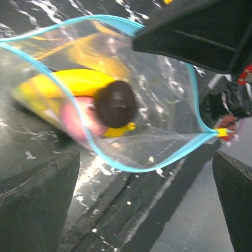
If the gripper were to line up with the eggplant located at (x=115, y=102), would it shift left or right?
left
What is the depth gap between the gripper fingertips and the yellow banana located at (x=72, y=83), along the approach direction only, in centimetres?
16.7
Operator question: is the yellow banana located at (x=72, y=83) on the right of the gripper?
No
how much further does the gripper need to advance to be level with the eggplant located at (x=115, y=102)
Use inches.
5.8
